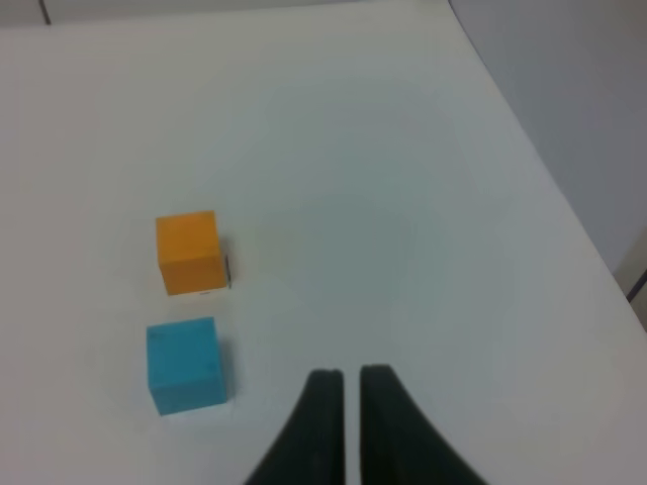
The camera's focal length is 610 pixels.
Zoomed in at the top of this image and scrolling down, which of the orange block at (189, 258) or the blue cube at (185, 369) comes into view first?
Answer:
the orange block
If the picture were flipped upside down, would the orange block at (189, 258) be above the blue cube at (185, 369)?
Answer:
no
